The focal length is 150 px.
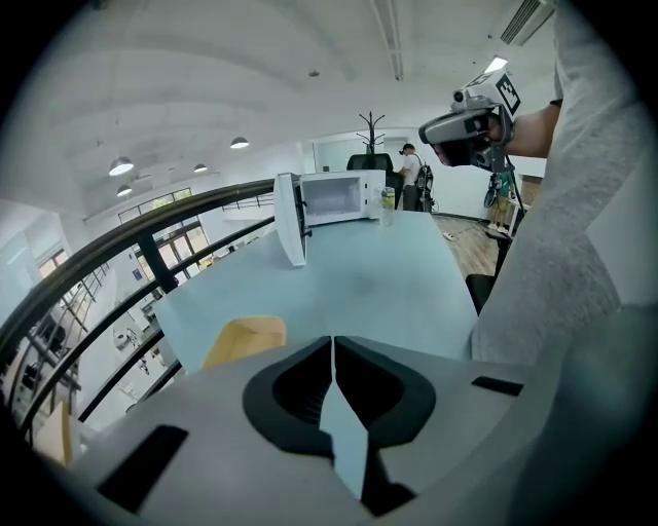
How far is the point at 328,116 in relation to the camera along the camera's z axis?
3196mm

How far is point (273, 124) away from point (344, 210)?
16.394 ft

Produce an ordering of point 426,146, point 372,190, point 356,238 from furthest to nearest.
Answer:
point 426,146 > point 372,190 > point 356,238

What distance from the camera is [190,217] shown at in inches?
18.63

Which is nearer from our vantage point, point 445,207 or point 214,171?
point 445,207

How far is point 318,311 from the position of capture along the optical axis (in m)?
0.295

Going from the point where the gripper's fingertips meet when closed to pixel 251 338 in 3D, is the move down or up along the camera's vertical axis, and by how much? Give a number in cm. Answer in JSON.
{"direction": "down", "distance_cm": 8.0}

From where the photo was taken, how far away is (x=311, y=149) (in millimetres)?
4112

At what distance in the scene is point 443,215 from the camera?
3.342 metres

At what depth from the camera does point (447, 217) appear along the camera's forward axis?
3.246 meters

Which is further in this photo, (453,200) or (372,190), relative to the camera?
(453,200)

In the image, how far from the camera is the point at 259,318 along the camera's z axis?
0.232m

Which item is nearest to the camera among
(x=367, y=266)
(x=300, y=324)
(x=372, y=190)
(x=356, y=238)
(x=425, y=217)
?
(x=300, y=324)

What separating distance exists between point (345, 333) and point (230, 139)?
22.143 ft

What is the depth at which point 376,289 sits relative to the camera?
13.24 inches

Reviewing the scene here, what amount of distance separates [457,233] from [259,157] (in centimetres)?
584.7

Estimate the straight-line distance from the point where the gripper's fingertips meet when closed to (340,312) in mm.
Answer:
186

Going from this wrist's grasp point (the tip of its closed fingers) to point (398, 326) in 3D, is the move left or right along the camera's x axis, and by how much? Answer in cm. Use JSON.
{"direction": "right", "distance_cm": 11.2}

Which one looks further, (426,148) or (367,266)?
(426,148)

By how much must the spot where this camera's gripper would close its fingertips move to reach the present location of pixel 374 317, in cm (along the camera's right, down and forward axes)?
(7.4, 5.2, 16.1)

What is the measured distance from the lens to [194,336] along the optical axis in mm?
241

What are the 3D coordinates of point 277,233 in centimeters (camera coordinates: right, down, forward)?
(-26.0, -13.5, 73.4)

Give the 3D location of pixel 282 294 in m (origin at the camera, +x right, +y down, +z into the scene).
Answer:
(-0.111, 0.077, 0.346)

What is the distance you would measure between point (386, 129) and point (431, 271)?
4393mm

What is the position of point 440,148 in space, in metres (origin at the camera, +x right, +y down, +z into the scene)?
(0.178, -0.182, 0.186)

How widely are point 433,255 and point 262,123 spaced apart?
5747mm

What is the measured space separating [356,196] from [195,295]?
2.559 feet
